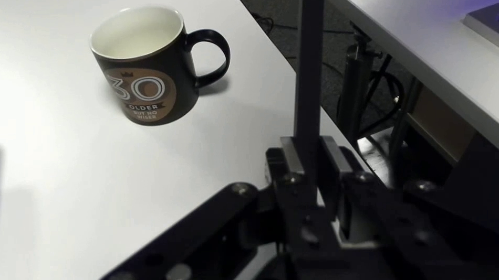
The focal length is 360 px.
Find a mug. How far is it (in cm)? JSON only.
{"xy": [141, 44], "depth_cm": 37.9}
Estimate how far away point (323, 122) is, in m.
0.35
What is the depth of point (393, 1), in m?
0.44
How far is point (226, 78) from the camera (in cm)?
41.2
